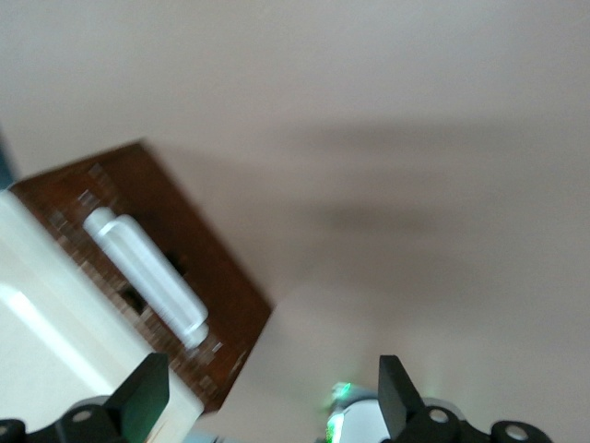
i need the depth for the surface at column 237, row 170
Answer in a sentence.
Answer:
I'd say 53.2 centimetres.
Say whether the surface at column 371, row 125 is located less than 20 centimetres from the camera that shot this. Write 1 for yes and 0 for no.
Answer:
0
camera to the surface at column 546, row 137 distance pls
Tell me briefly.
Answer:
40.2 centimetres, roughly.
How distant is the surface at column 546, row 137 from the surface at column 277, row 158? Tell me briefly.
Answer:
Looks like 32.6 centimetres.
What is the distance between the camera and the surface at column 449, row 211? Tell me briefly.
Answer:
Maybe 47.4 centimetres.
